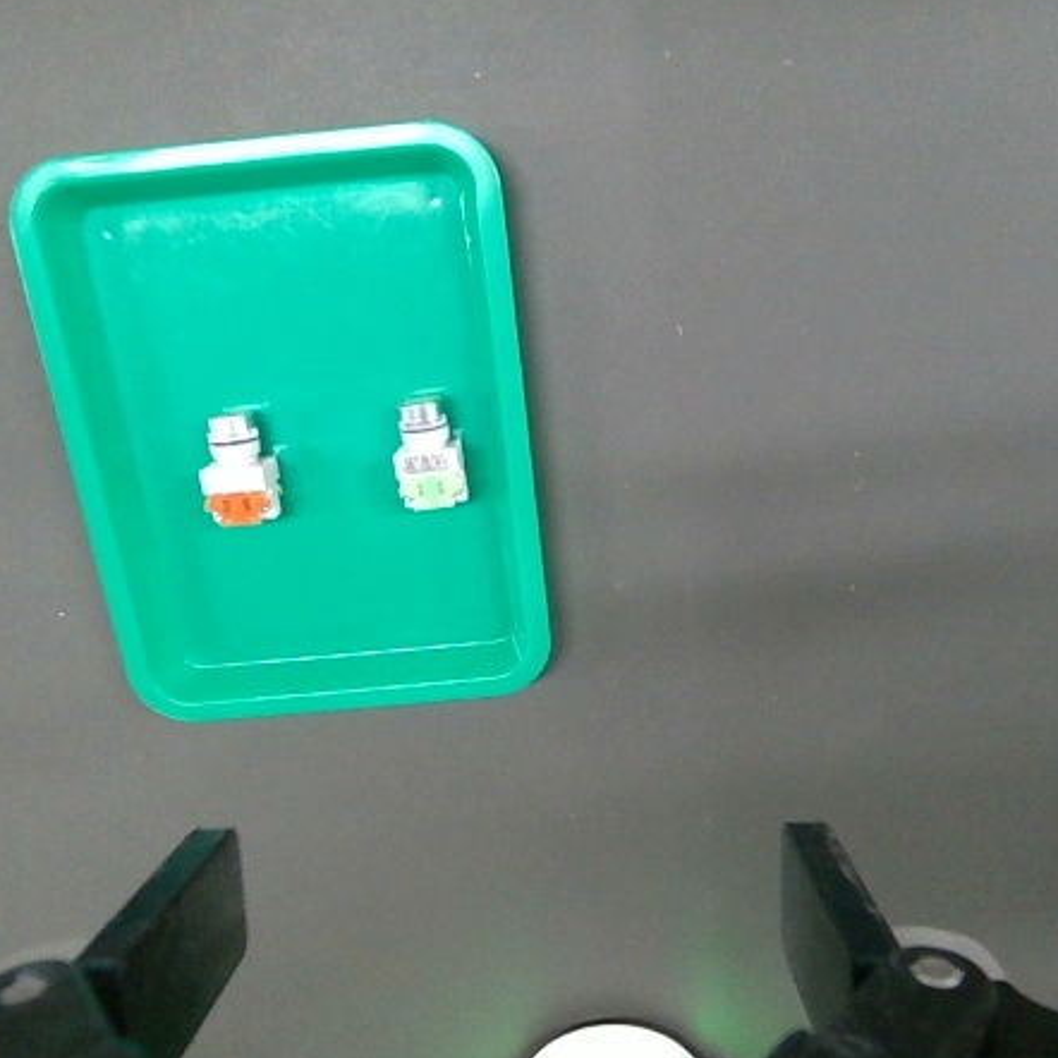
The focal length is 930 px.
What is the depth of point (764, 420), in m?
0.56
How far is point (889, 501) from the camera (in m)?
0.57
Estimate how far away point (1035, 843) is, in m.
0.65
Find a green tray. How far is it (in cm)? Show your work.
Pixel: (305, 281)
Edges: (251, 141), (310, 710)
Span in pixels = sqrt((310 - 251)^2 + (710 - 141)^2) = 572 px
Real span: about 33.4 cm
Distance from the camera = focal length * real span / span in pixels = 930 * 33.4 / 572 = 54.3 cm
